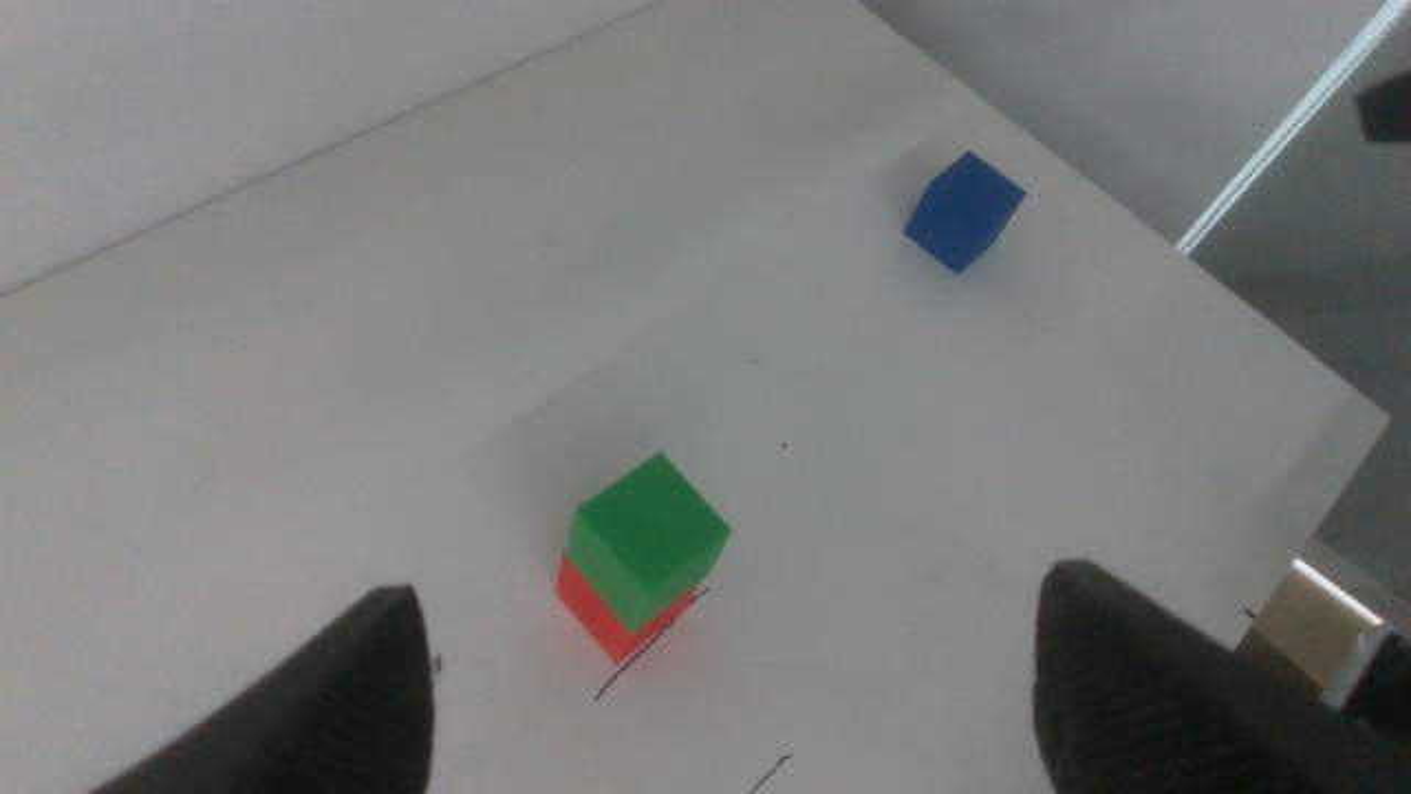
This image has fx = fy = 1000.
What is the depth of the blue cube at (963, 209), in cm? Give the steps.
Actual size ≈ 7.1 cm
Endpoints: (932, 252), (994, 170)
Apparent size = √((994 - 932)² + (252 - 170)²) = 103 px
Depth = focal length · actual size / apparent size = 1000 · 7.1 / 103 = 68.9 cm
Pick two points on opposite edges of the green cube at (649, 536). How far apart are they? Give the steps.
Actual size ≈ 6.7 cm
Endpoints: (592, 583), (700, 495)
Apparent size = √((700 - 592)² + (583 - 495)²) = 139 px
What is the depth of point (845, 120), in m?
0.775
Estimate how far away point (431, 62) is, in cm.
65.4
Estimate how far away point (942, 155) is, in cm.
77.2
